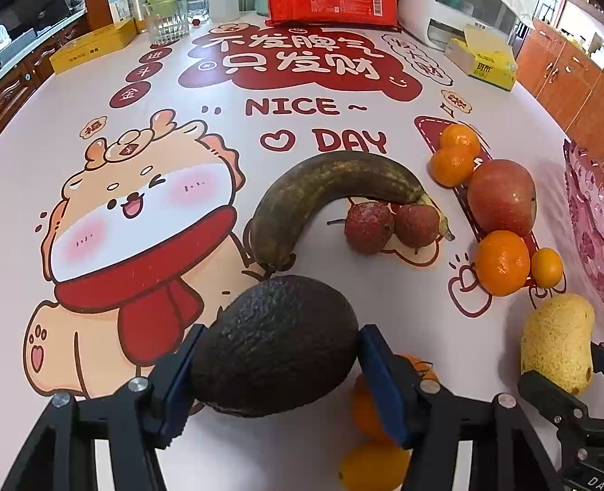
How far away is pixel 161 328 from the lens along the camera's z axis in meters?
0.14

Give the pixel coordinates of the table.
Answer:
(8, 232)

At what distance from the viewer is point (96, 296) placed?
146mm

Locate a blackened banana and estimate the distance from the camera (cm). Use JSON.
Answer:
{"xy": [328, 187], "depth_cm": 17.4}

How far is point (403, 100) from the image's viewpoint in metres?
0.29

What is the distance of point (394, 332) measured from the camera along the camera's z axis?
15.7cm

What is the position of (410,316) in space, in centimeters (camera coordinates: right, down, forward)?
(6.8, 4.3, 16.3)

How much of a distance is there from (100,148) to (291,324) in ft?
0.86

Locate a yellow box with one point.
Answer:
[92,46]

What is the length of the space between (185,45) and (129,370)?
0.47 m

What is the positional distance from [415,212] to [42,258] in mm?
279

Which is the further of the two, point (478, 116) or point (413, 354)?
point (478, 116)

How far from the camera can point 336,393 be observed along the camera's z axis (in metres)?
0.14

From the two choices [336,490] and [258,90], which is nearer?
[336,490]

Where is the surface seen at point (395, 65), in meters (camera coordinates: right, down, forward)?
(0.148, -0.276, 0.352)

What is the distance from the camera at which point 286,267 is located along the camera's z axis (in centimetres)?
17.0

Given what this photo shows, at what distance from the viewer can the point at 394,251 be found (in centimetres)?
18.4

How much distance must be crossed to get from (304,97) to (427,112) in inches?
5.82

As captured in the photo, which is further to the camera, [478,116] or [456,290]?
[478,116]

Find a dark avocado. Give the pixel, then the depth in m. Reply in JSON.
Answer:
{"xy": [275, 344], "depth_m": 0.088}

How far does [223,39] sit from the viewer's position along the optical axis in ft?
1.18
